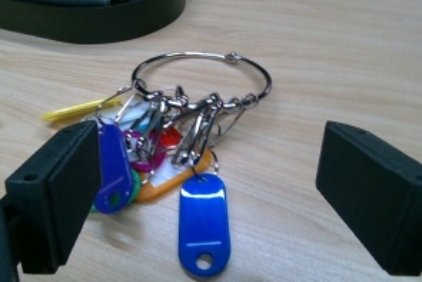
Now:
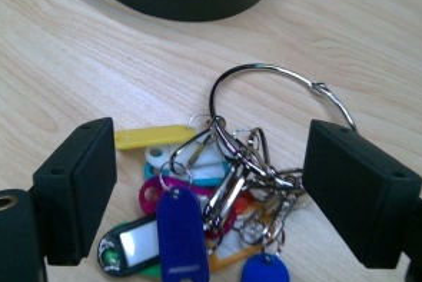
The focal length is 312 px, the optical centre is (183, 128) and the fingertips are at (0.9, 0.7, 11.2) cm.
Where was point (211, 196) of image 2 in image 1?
[140, 137]
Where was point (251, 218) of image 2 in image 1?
[179, 147]
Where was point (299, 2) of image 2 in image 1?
[209, 15]
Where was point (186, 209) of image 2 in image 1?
[110, 138]
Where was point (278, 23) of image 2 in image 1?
[192, 29]
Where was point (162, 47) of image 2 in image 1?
[95, 60]
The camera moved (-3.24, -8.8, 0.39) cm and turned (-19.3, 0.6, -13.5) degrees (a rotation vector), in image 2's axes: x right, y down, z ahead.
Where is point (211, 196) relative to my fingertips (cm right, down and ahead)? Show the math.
Same point in image 1: (140, 137)
Lens distortion: small
Without the rotation = (140, 137) rotated by (19.3, -0.6, 13.5) degrees = (146, 18)
Disparity in y = 18 − 196 = -178 px
Pixels from centre = 18 − 128 = -110 px
Depth = (focal length × move down − pixels from centre × move ahead) ÷ disparity = (312 × (-8.8) − (-110) × 0.39) ÷ (-178) = (-2745.6 − (-42.9)) ÷ (-178) = -2702.7 ÷ (-178) = 15.2 cm
Right of the camera = (x − centre x) × depth ÷ focal length = (211 − 183) × 15.2 ÷ 312 = 1.4 cm
Down from the camera = (y − centre y) × depth ÷ focal length = (196 − 128) × 15.2 ÷ 312 = 3.3 cm
Offset = (right, down, depth) − fingertips = (1.4, 3.3, 15.2) − (0.9, 0.7, 11.2) = (0.5, 2.6, 4.0) cm
If I closed now, would that point be between the fingertips? no
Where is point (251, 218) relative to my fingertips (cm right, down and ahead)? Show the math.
Same point in image 1: (179, 147)
Lens distortion: small
Without the rotation = (179, 147) rotated by (19.3, -0.6, 13.5) degrees = (184, 39)
Disparity in y = 39 − 218 = -179 px
Pixels from centre = 39 − 128 = -89 px
Depth = (focal length × move down − pixels from centre × move ahead) ÷ disparity = (312 × (-8.8) − (-89) × 0.39) ÷ (-179) = (-2745.6 − (-34.71)) ÷ (-179) = -2710.89 ÷ (-179) = 15.1 cm
Right of the camera = (x − centre x) × depth ÷ focal length = (251 − 183) × 15.1 ÷ 312 = 3.3 cm
Down from the camera = (y − centre y) × depth ÷ focal length = (218 − 128) × 15.1 ÷ 312 = 4.4 cm
Offset = (right, down, depth) − fingertips = (3.3, 4.4, 15.1) − (0.9, 0.7, 11.2) = (2.4, 3.7, 3.9) cm
If I closed now, would that point be between the fingertips? no
